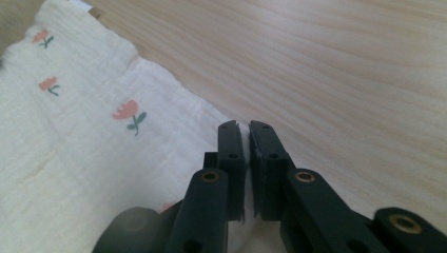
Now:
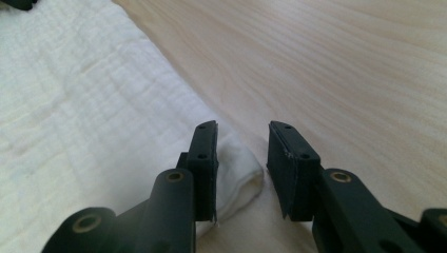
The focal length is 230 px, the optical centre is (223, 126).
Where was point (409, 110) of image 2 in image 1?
[404, 173]
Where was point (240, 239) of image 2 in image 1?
out of view
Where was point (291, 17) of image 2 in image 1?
[264, 59]
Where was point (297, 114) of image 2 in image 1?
hidden
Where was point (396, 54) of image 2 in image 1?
[383, 100]
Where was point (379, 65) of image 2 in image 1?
[364, 116]
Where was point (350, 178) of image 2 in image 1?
on the gripper
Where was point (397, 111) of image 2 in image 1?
[390, 175]
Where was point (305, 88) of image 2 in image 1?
hidden
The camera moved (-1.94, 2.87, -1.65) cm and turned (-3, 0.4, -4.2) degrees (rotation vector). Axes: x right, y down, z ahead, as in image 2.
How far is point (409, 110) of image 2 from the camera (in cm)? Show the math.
Match in image 1: (404, 173)
Lens distortion: small
Corrected for the turn = (404, 173) rotated by (3, -0.4, 4.2) degrees = (396, 173)
Shift in y = 173 - 110 = 63 px
Pixels from centre = 173 - 126 = 47 px
Depth = (focal length * move down - pixels from centre * move ahead) / shift = (230 * 2.87 - 47 * (-1.65)) / 63 = (660.1 - (-77.55)) / 63 = 737.65 / 63 = 11.7 cm
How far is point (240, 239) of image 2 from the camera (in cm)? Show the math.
Match in image 1: out of view, so can't triangulate
Depth by eye ~ 9.8 cm
